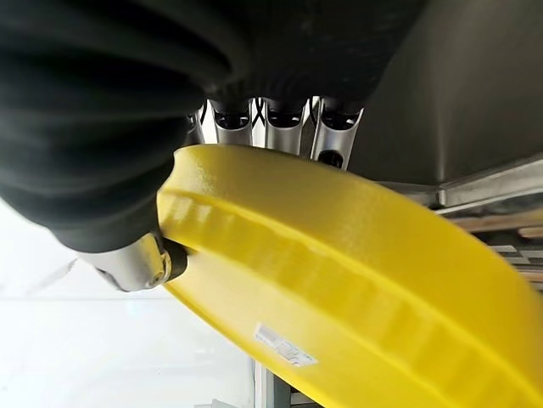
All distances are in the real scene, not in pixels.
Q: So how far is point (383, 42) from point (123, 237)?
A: 7.8 centimetres.
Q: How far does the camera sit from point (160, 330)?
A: 44.0 centimetres.
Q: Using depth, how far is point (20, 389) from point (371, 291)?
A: 53.7 centimetres.
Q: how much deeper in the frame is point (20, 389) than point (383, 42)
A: 32.6 centimetres.
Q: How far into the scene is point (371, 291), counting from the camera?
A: 7.8 centimetres.
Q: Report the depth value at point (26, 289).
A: 40.6 centimetres.
